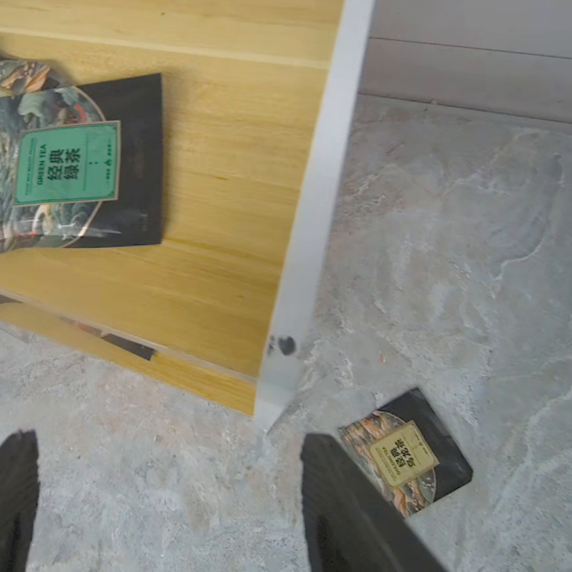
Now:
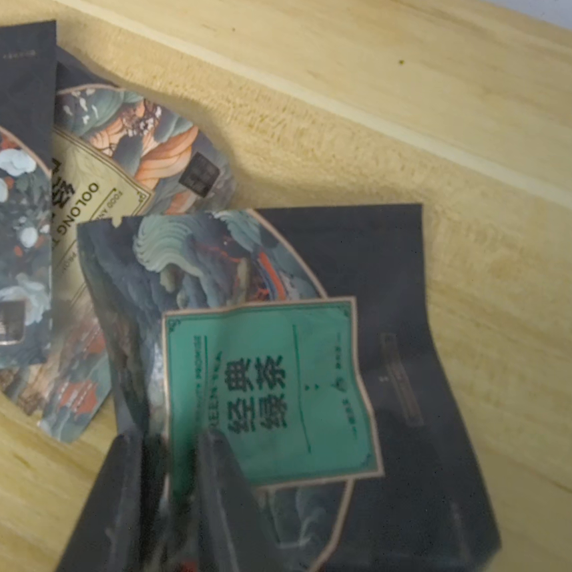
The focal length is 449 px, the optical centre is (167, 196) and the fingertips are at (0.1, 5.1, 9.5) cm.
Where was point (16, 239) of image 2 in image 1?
out of view
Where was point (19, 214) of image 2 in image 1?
out of view
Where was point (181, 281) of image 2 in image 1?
[32, 119]
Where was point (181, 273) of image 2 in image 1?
[33, 115]
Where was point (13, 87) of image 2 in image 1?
out of view
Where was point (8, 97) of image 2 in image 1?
out of view
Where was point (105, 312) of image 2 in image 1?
[0, 132]
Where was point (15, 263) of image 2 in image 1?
out of view
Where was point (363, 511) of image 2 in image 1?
[104, 213]
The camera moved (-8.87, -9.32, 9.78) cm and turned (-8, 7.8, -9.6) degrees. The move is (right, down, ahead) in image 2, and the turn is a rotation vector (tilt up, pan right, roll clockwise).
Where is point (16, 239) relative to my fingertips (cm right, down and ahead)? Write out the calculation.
Match in image 1: out of view, so can't triangulate
Depth ~ 11.0 cm
Right of the camera = (x - centre x) * depth / focal length = (16 - 167) * 11.0 / 449 = -3.7 cm
Down from the camera = (y - centre y) * depth / focal length = (239 - 196) * 11.0 / 449 = 1.1 cm
Offset = (right, down, depth) - fingertips = (-3.7, 1.1, 11.0) - (0.1, 5.1, 9.5) = (-3.8, -4.0, 1.5) cm
Between the fingers? no
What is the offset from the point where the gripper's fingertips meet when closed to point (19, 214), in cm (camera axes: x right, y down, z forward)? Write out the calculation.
Match in image 1: out of view, so can't triangulate
Depth ~ 11.2 cm
Right of the camera = (x - centre x) * depth / focal length = (19 - 167) * 11.2 / 449 = -3.7 cm
Down from the camera = (y - centre y) * depth / focal length = (214 - 196) * 11.2 / 449 = 0.4 cm
Offset = (right, down, depth) - fingertips = (-3.7, 0.4, 11.2) - (0.1, 5.1, 9.5) = (-3.8, -4.7, 1.7) cm
Between the fingers? no
